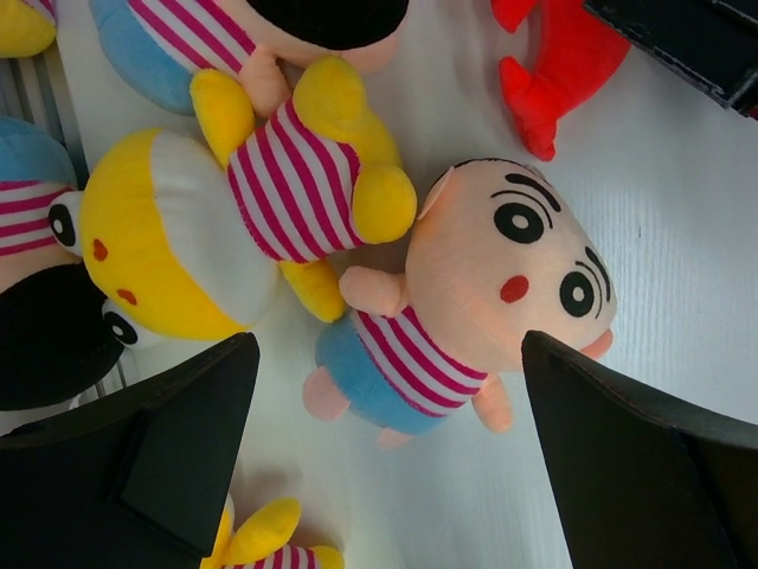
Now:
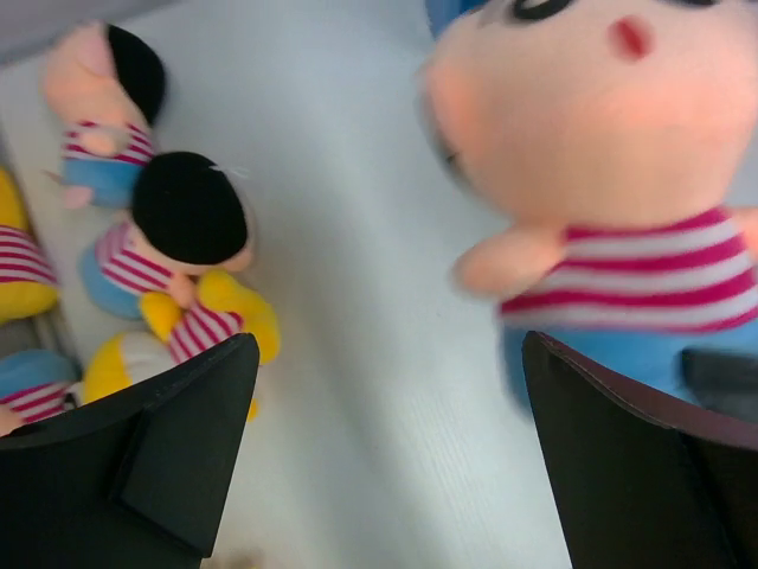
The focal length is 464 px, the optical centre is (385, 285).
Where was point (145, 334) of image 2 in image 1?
[191, 143]
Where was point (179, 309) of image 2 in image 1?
[253, 114]
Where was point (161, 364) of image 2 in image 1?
[213, 202]
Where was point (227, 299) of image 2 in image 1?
[346, 119]
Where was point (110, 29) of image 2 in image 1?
out of view
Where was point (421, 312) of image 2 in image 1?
[614, 222]
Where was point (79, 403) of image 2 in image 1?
[75, 225]
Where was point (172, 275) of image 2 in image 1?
[252, 49]
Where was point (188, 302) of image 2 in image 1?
[271, 106]
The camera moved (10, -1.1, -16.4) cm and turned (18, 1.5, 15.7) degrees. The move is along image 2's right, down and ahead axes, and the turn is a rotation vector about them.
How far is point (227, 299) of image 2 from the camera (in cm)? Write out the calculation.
Same point in image 1: (346, 119)
Lens distortion: small
Corrected for the turn = (346, 119) rotated by (-18, -1.5, -15.7) degrees = (314, 287)
Parallax in x = 314 − 227 = 87 px
Pixels from centre = 314 − 385 = -71 px
Depth = (focal length × move right − pixels from centre × move ahead) ÷ parallax = (464 × 10 − (-71) × (-16.4)) ÷ 87 = (4640 − 1164.4) ÷ 87 = 3475.6 ÷ 87 = 39.9 cm
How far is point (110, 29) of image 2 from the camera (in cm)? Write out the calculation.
Same point in image 1: out of view, so can't triangulate
Estimated depth ≈ 39.7 cm
